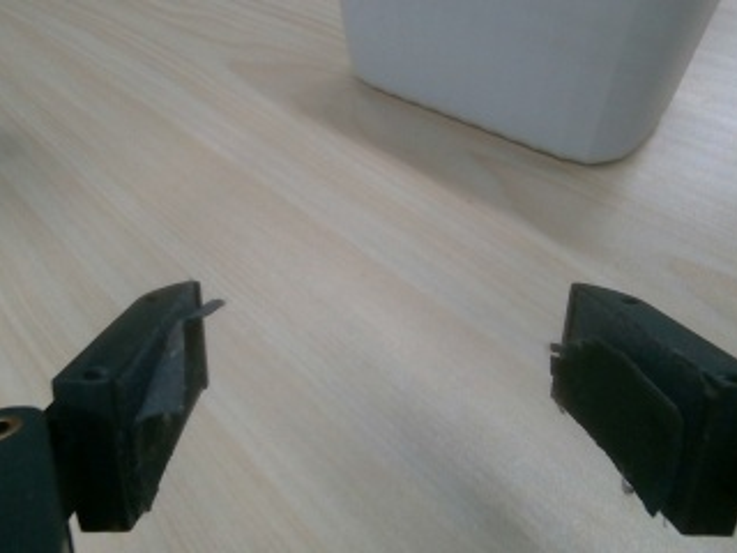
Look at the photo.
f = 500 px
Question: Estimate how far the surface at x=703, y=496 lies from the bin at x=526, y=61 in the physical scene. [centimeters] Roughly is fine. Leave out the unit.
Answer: 16

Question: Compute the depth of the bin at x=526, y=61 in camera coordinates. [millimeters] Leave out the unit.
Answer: 184

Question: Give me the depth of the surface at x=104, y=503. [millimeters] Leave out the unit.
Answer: 66

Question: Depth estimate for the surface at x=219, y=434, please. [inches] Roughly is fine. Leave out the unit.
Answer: 6

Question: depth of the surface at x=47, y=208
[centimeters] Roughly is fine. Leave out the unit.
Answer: 23

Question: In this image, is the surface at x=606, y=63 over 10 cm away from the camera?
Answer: yes

